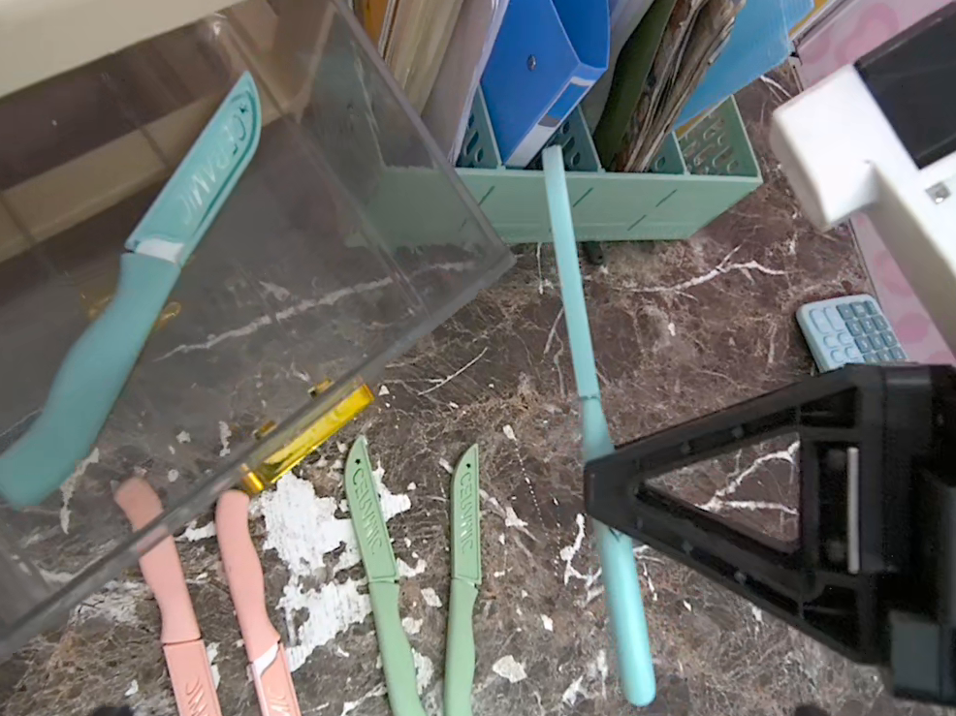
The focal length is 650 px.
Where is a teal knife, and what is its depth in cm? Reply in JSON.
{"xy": [28, 473], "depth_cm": 19.4}
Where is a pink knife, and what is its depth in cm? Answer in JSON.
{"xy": [190, 674], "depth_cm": 34.0}
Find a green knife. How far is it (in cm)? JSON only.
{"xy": [365, 501], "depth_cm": 40.4}
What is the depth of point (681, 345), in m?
0.558
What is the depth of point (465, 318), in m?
0.477
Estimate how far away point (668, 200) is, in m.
0.505
